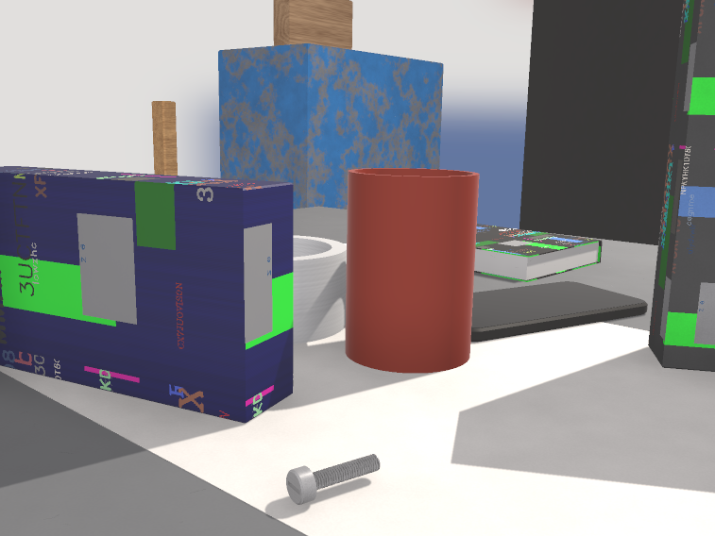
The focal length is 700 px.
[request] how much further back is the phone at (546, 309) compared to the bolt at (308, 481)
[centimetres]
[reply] 22.5 cm
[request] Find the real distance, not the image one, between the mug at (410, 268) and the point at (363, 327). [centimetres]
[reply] 4.2 cm
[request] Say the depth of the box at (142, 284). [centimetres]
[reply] 30.1 cm
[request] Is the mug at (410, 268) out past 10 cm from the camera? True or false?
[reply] true
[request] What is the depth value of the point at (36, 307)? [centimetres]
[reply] 33.2 cm
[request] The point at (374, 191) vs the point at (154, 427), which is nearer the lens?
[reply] the point at (154, 427)
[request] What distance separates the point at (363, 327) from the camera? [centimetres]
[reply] 35.9 cm
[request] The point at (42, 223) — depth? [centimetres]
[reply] 32.1 cm
